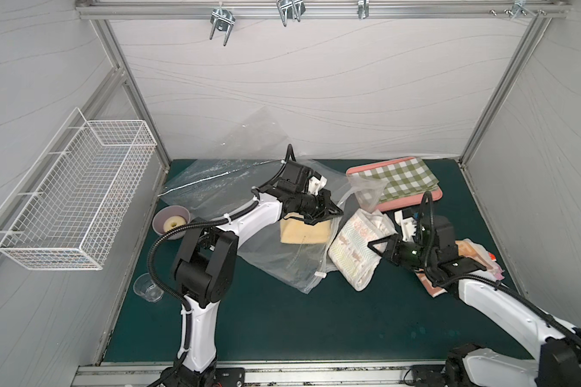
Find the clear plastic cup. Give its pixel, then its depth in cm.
(143, 286), 88.1 cm
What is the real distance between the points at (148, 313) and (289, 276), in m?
0.400
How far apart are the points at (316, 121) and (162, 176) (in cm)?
64.8
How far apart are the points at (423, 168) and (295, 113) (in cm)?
52.3
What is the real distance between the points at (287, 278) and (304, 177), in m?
0.283
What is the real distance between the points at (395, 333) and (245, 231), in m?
0.525
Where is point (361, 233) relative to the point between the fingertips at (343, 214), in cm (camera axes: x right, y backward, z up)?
4.8, 2.1, -5.2
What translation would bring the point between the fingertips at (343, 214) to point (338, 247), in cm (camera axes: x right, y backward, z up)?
-1.2, -1.7, -9.8
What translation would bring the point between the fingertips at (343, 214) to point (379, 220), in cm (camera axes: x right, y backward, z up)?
9.3, 3.7, -1.2
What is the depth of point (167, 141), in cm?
119.4
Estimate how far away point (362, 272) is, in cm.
81.6
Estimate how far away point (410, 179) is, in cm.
117.6
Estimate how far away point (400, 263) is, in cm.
76.3
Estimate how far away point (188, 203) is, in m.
1.119
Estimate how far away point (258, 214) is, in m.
0.634
